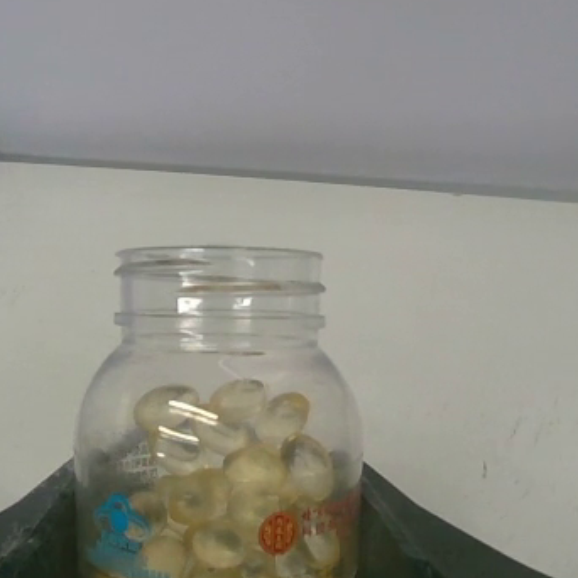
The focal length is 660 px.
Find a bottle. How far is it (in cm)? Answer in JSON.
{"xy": [217, 457], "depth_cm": 9.7}
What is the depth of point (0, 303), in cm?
74.5
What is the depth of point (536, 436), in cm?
44.8
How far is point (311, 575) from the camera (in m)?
0.100
